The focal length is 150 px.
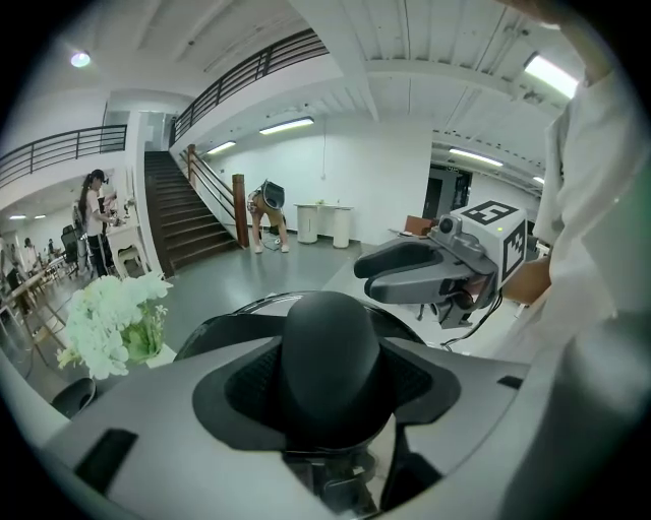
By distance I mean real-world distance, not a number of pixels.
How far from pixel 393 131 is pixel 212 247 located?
3.672 meters

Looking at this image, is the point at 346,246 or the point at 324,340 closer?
the point at 324,340

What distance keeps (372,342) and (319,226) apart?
3.259 m

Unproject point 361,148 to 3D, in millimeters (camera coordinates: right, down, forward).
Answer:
(620, -2083, 2409)

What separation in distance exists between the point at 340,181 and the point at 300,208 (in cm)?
94.3

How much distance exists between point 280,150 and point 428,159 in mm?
3051

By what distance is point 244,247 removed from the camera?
258.7cm

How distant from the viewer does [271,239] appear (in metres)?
3.101

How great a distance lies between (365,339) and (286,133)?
4.069 meters

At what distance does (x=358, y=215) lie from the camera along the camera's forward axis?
2.879m

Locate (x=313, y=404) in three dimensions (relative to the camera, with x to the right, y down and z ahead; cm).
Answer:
(-0.8, 8.3, 7.0)

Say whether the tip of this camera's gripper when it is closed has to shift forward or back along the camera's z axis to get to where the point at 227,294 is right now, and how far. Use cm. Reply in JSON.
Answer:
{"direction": "forward", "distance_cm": 131.4}

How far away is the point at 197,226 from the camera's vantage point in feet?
7.368

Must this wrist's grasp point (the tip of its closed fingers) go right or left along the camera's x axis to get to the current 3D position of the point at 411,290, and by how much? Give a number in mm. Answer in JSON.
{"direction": "right", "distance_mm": 67}

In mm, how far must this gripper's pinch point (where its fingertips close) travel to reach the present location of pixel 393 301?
59

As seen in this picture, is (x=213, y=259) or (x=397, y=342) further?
(x=213, y=259)

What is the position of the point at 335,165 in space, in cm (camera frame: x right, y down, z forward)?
(14.5, -188.9, 268.9)

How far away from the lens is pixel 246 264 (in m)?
2.018

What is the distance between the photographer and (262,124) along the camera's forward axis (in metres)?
2.549

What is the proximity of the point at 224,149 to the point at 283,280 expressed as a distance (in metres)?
4.799

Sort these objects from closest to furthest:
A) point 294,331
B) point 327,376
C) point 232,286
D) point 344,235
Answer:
point 327,376 < point 294,331 < point 232,286 < point 344,235

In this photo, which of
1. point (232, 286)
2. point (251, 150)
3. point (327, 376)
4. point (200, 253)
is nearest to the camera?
point (327, 376)

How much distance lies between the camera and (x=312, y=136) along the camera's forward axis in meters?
2.622

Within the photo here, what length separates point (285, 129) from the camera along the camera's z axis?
274.3 cm

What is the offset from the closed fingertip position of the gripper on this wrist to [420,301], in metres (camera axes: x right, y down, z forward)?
(0.079, -0.017, 0.019)

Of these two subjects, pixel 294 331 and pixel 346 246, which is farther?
pixel 346 246

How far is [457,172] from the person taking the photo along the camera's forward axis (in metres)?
3.267
